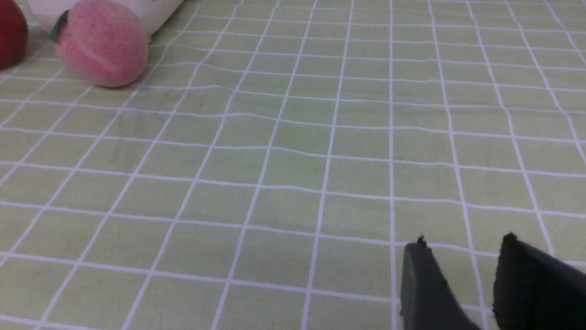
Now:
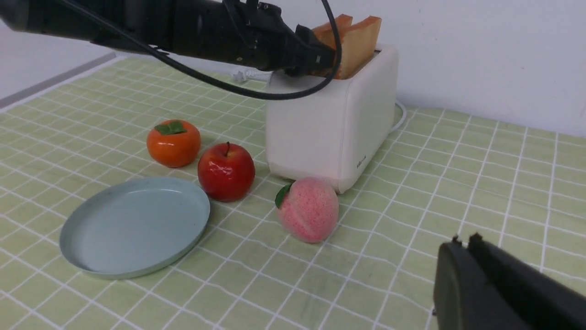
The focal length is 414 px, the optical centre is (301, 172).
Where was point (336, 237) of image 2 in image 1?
[154, 78]
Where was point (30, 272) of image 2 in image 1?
out of view
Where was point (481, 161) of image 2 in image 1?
out of view
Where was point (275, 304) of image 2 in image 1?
[74, 159]
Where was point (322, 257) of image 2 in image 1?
[136, 100]
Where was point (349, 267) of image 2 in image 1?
[173, 103]
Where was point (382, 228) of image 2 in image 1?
[211, 60]
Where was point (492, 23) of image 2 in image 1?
out of view
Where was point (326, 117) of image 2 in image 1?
out of view
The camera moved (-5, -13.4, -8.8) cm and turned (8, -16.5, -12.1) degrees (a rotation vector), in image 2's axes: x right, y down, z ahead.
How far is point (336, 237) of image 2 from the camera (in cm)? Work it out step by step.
In image 1: (154, 78)
Lens distortion: small
Corrected for the turn = (154, 78) rotated by (-8, 16.5, 12.1) degrees = (295, 126)
Disparity in y = 126 − 237 = -111 px
Pixels from centre = 126 − 172 = -46 px
Depth = (focal length × move down − pixels from centre × move ahead) / disparity = (414 × (-13.4) − (-46) × (-8.8)) / (-111) = (-5547.6 − 404.8) / (-111) = -5952.4 / (-111) = 53.6 cm
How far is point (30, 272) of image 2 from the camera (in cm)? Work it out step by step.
In image 1: out of view, so can't triangulate
Estimated depth ≈ 51.7 cm
